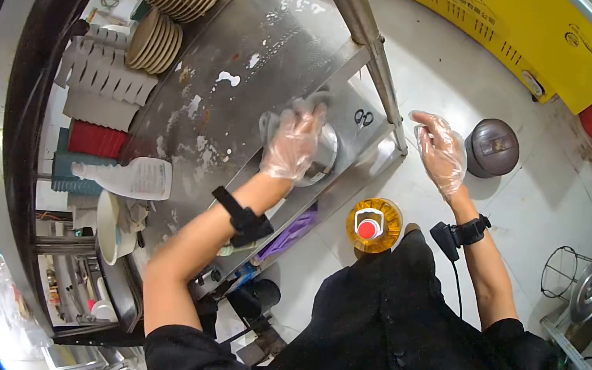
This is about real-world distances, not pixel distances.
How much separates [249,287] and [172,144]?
1.161 metres

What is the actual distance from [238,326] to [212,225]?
1.402 m

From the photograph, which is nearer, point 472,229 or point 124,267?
point 472,229

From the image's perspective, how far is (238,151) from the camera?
439 millimetres

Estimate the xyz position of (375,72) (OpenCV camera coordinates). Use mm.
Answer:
(164, -235, 438)

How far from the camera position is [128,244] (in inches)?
23.03

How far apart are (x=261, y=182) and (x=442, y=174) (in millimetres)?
276

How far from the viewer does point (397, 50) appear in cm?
118.7

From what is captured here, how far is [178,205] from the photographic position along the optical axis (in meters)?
0.525

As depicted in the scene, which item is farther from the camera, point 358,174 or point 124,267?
point 358,174

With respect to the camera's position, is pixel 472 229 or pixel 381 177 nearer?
pixel 472 229

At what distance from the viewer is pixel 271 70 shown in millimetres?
423

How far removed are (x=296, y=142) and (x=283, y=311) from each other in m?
1.435

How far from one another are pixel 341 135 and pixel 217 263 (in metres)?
0.767

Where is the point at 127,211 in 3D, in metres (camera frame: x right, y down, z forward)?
(-0.496, 0.079, 0.568)

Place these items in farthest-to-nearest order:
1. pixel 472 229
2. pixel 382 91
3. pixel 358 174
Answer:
pixel 358 174, pixel 382 91, pixel 472 229

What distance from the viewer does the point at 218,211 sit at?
1.029ft

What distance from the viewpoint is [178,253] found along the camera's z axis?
10.71 inches

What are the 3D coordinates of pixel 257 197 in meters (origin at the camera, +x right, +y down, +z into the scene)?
(-0.054, 0.018, 0.331)

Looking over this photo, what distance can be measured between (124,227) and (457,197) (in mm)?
783

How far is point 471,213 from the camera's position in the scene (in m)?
0.292

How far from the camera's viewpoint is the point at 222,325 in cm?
133.5

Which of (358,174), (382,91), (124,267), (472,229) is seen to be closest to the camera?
(472,229)
